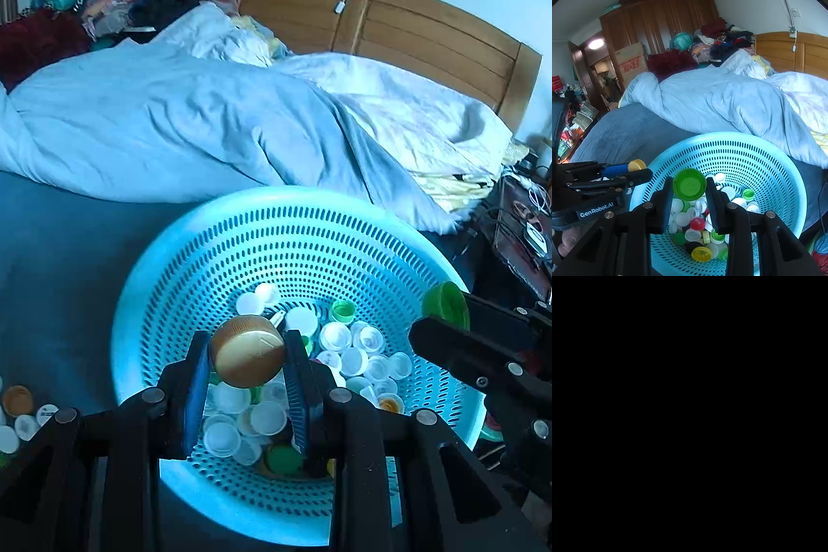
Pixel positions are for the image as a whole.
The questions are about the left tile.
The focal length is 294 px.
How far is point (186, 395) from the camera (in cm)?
8.0
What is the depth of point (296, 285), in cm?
38.5
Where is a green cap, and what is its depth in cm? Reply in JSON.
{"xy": [444, 303], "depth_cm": 10.3}
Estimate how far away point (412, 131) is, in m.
0.49
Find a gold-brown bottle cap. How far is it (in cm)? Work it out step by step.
Position in the image: (248, 351)
Opposite edges: (215, 370), (278, 332)
Size in the image = √((278 - 215)² + (370 - 332)²) = 74 px
True size ≈ 2.8 cm
Distance = focal length × true size / size in the image = 294 × 2.8 / 74 = 11.1 cm
